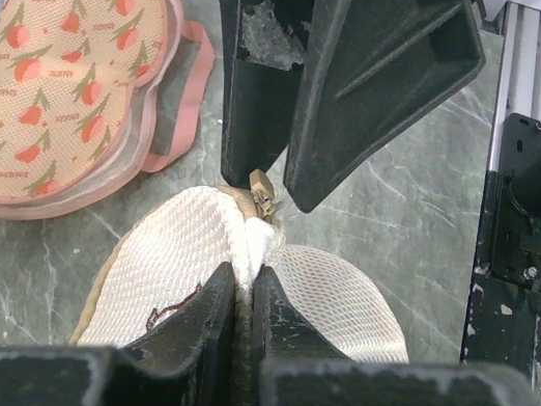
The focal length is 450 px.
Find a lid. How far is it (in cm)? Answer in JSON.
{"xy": [332, 86], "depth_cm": 13.5}
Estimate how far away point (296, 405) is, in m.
0.032
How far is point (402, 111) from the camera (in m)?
0.151
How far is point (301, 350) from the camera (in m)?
0.080
